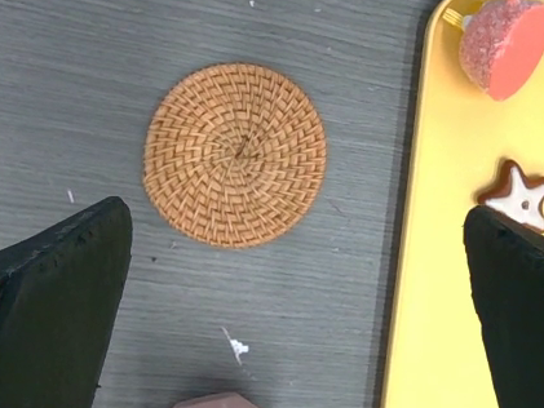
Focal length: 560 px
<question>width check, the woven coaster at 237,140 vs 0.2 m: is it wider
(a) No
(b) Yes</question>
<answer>(a)</answer>
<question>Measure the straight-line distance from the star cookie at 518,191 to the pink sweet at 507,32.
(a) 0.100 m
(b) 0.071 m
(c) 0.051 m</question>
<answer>(a)</answer>
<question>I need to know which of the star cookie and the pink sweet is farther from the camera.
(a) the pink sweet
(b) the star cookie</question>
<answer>(b)</answer>
